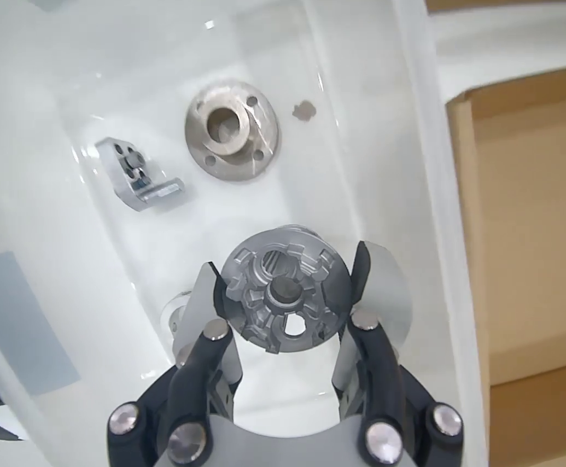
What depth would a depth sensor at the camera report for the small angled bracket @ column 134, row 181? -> 16.8 cm
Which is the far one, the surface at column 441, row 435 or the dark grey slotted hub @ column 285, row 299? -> the dark grey slotted hub @ column 285, row 299
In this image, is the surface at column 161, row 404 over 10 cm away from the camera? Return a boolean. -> false
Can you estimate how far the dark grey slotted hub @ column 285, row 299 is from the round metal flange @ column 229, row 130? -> 11.2 cm
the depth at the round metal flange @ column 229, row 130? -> 16.8 cm
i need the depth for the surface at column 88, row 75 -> 17.7 cm
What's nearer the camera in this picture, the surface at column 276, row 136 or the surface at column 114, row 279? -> the surface at column 276, row 136
